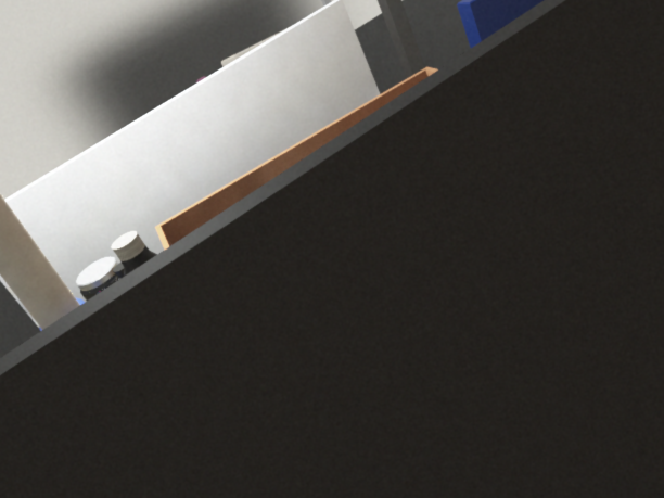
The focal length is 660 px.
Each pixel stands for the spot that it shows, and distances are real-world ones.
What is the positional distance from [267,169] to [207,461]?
2.818 feet

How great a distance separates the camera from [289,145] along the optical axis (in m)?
1.625

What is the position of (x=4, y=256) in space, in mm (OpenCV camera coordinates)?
(-459, 11, 899)

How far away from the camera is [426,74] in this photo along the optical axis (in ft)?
4.199

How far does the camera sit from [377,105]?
4.148 feet

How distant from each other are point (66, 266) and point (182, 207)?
0.963 feet

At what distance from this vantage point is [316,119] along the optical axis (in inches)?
64.55

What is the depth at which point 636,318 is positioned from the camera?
1.910 ft

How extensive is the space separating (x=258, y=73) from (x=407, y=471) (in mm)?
1202

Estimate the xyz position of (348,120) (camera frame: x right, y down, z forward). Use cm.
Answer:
(3.1, -24.2, 125.4)

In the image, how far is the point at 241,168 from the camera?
1582 mm

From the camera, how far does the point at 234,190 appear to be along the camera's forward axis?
3.994ft

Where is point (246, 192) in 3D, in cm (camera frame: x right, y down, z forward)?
(-16.0, -10.6, 122.8)

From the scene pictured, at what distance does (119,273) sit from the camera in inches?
41.15

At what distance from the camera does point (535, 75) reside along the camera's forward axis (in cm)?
45.2

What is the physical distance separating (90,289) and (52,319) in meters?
0.190
